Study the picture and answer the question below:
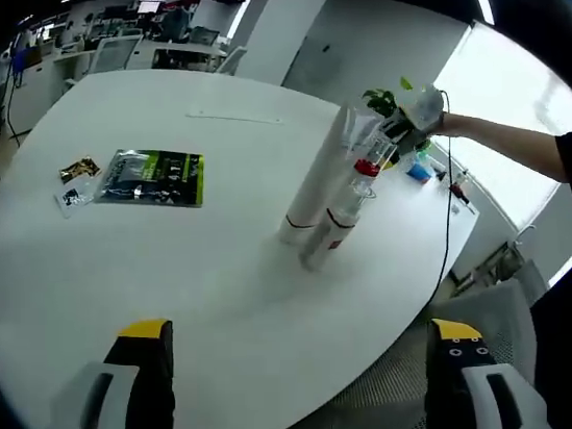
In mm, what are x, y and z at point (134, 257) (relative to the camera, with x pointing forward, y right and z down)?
(189, -160, 43)

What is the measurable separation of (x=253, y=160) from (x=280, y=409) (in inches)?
15.10

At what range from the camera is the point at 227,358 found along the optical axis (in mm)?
160

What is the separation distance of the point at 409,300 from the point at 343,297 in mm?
133

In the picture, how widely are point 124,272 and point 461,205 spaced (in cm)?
144.4

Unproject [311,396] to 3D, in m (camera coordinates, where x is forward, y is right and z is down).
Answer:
(0.154, 0.020, 0.169)

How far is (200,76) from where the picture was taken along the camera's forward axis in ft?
2.495

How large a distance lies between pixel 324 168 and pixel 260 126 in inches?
15.22

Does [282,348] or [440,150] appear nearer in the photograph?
[282,348]

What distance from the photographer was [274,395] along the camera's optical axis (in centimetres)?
14.7

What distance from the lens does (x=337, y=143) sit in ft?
0.638

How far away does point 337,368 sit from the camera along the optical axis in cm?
18.3

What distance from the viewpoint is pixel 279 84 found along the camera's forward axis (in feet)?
9.388

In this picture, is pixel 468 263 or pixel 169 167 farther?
pixel 468 263

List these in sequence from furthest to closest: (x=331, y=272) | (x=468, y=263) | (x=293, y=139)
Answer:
(x=468, y=263), (x=293, y=139), (x=331, y=272)

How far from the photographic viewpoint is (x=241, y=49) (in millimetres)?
1448

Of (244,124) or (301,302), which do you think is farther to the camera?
(244,124)

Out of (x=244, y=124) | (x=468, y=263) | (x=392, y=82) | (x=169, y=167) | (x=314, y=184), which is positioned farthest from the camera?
(x=392, y=82)

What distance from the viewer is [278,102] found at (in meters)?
0.793

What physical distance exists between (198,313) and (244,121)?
48.2 centimetres

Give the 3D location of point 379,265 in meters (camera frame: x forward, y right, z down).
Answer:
(0.326, 0.150, 0.081)

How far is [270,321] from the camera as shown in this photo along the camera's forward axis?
202mm

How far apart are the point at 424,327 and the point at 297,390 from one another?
0.773ft
